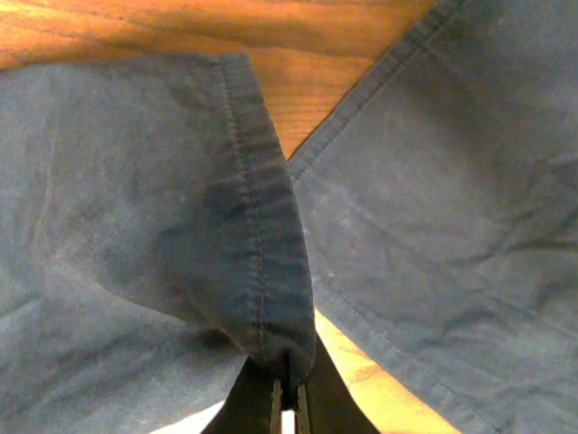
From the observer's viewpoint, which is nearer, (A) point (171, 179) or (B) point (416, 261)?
(A) point (171, 179)

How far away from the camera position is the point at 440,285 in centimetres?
25.0

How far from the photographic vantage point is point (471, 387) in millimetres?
256

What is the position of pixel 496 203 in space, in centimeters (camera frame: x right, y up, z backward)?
(13.0, 0.9, -24.5)

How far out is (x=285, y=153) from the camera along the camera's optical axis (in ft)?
0.78

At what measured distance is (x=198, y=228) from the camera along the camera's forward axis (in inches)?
8.80

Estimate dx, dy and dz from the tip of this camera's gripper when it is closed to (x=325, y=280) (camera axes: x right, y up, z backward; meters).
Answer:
(0.024, -0.005, -0.151)

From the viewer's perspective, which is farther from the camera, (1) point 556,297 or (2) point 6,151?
(1) point 556,297

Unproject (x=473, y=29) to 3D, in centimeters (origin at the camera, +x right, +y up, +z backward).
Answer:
(11.2, 11.3, -23.5)

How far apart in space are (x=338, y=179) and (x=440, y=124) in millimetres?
71

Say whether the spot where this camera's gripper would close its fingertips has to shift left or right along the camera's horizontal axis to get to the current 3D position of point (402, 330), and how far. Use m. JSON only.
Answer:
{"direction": "right", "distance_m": 0.074}

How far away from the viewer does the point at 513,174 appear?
0.796 feet

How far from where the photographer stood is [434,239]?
248 millimetres

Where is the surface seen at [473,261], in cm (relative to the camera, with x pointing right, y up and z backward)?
(11.8, -2.8, -24.9)

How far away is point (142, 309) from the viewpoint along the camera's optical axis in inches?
9.14

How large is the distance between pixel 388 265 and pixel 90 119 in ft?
0.65

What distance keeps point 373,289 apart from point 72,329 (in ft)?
0.61

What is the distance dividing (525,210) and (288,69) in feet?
0.56

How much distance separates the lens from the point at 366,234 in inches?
9.65

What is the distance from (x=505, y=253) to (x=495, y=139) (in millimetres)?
72

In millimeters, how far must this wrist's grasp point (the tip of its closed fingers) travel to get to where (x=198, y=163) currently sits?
155

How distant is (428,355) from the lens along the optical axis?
10.01 inches

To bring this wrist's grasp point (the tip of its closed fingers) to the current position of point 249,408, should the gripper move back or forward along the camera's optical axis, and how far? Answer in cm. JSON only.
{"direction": "back", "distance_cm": 2.9}

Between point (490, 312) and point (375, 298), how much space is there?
7.6 centimetres
